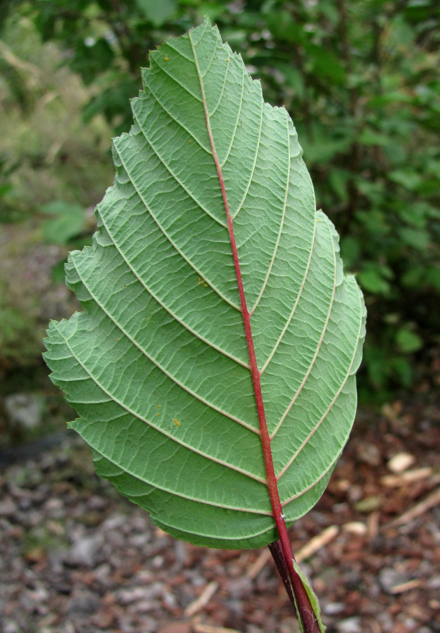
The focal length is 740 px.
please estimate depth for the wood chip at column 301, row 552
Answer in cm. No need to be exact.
Roughly 43 cm.
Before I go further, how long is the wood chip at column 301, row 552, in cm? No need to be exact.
About 6 cm.
